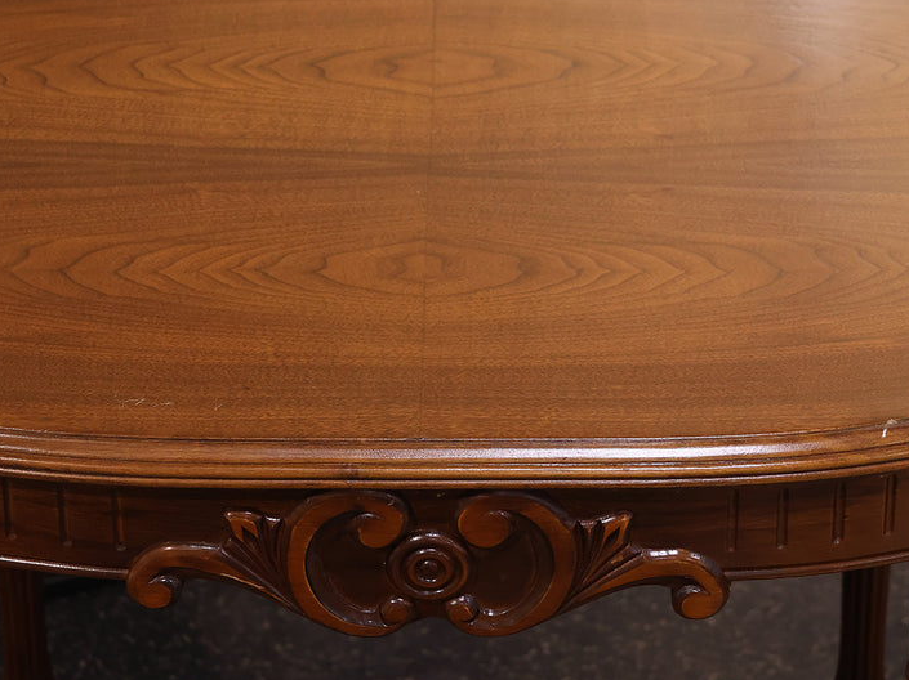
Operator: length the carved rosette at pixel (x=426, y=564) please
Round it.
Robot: 0.3 m
